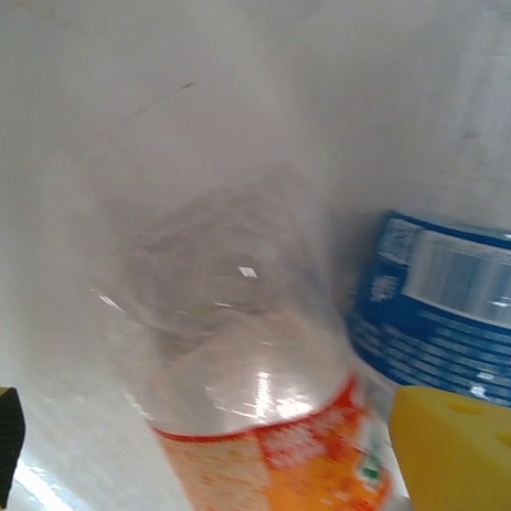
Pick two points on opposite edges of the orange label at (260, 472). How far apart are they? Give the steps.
Real size ≈ 5.0 cm
Opposite edges: (187, 492), (379, 440)
Size in the image = √((379 - 187)² + (492 - 440)²) = 199 px
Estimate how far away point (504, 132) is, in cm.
17.1
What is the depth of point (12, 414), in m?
0.091
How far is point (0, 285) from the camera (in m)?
0.137
